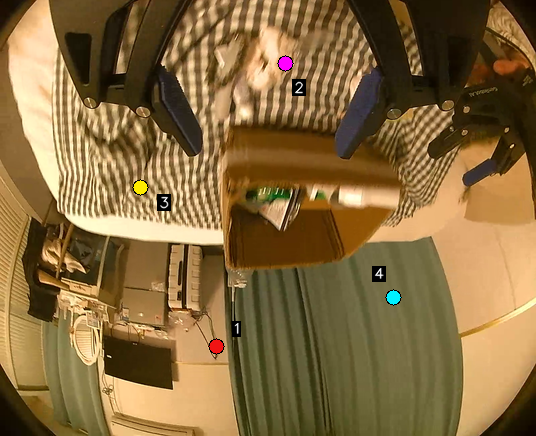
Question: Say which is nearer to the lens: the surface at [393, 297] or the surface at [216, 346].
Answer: the surface at [393, 297]

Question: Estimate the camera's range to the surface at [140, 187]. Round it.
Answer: ~1 ft

